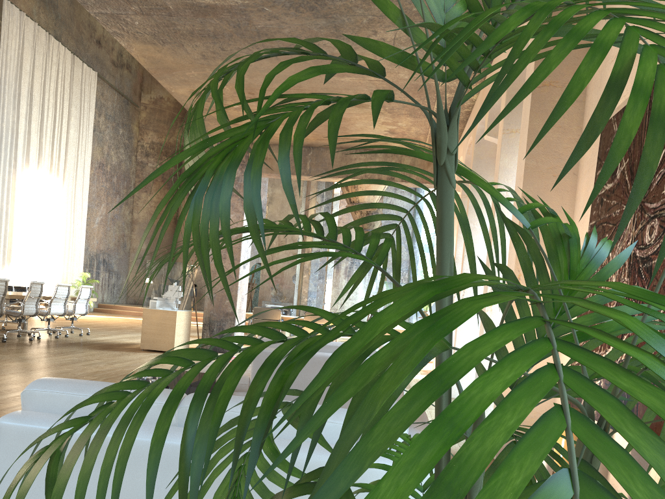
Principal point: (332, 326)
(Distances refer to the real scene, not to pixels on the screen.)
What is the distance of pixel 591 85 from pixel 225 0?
11.4ft

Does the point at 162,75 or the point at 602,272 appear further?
the point at 162,75

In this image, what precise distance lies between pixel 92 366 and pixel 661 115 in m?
7.70

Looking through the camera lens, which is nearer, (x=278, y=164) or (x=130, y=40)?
(x=278, y=164)

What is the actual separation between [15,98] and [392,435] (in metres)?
19.7

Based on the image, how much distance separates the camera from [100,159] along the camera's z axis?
2166cm

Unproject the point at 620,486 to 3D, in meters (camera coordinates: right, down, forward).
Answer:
(1.49, 0.83, 2.95)

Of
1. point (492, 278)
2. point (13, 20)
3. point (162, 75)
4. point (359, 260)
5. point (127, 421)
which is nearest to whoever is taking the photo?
point (492, 278)

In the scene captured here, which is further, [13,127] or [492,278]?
[13,127]

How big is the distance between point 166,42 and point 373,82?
8.11 feet

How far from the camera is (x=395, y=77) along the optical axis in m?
6.90

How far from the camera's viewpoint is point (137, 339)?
11.8 m

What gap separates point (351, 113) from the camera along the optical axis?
830cm

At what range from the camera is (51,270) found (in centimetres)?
1894

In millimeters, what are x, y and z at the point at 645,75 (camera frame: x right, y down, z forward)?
(200, -161, 366)

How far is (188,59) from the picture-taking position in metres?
6.89

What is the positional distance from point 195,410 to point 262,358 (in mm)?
4515

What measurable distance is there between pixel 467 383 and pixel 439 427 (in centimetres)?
723

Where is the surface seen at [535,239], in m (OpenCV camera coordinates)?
(0.25, -0.11, 0.71)

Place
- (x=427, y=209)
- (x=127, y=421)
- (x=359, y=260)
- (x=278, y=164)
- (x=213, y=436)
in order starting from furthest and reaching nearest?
1. (x=427, y=209)
2. (x=359, y=260)
3. (x=278, y=164)
4. (x=127, y=421)
5. (x=213, y=436)

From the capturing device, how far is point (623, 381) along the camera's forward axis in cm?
31

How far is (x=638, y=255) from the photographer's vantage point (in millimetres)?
2816

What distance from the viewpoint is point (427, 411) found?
6.12 meters
